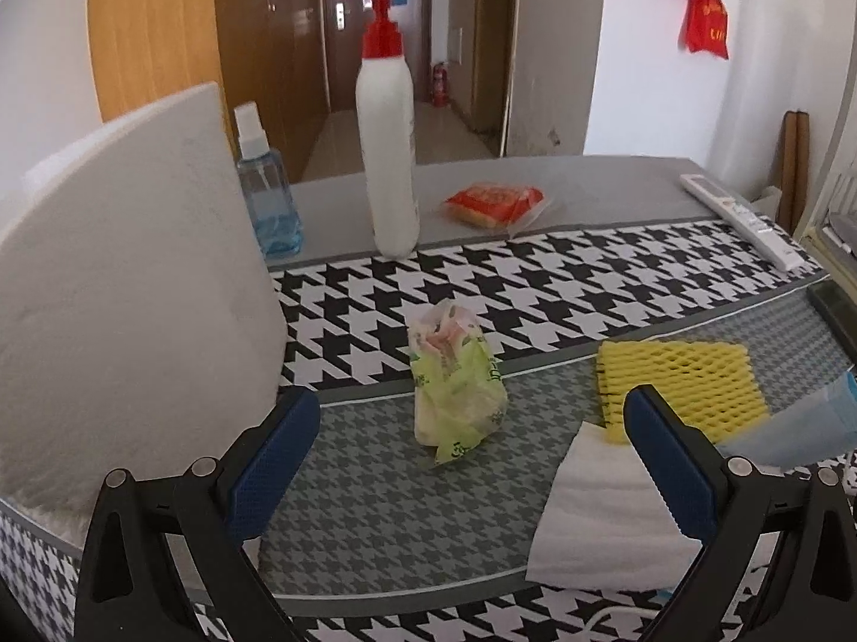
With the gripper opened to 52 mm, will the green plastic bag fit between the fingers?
yep

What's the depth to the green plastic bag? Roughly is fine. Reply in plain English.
The depth is 156 mm.

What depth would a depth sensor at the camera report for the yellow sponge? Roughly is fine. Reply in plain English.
Around 179 mm.

